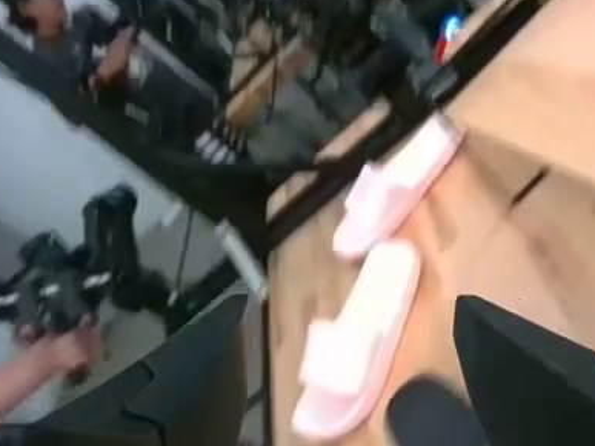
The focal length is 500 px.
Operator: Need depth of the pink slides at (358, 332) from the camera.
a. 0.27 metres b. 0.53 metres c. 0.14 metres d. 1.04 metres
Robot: b
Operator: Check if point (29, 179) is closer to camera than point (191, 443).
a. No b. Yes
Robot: a
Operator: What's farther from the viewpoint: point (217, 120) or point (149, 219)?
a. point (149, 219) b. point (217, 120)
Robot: a
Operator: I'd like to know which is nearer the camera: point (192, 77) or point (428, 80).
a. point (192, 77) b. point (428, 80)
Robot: b
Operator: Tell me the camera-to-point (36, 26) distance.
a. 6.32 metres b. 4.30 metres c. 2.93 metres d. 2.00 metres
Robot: d
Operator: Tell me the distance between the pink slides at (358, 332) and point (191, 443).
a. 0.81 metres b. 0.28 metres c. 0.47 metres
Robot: c
